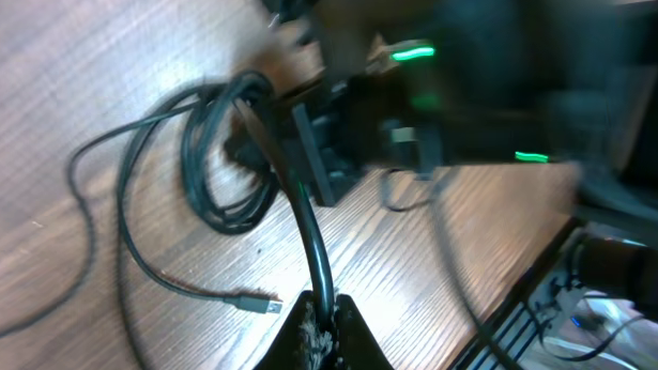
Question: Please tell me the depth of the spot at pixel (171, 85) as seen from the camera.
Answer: 26.2 cm

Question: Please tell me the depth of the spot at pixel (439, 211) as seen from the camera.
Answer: 36.7 cm

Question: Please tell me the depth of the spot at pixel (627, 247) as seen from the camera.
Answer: 35.9 cm

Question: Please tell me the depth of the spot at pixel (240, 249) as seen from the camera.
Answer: 28.8 cm

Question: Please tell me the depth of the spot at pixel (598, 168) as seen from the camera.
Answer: 12.4 cm

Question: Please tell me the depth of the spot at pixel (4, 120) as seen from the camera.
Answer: 22.4 cm

